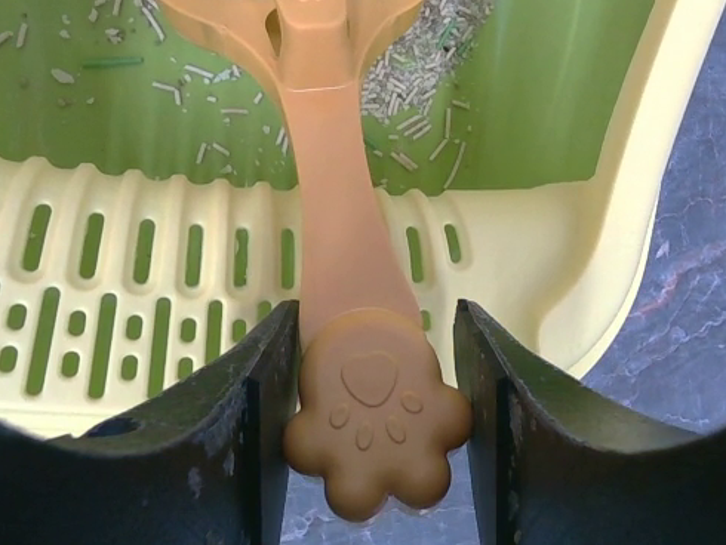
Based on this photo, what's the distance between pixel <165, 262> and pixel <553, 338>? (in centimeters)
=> 10.8 cm
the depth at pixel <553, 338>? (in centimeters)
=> 16.5 cm
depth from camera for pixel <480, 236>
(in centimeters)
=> 16.7 cm
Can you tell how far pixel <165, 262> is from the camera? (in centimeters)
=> 14.8 cm
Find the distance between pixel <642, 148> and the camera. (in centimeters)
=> 15.7 cm
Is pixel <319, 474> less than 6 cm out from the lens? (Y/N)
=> N
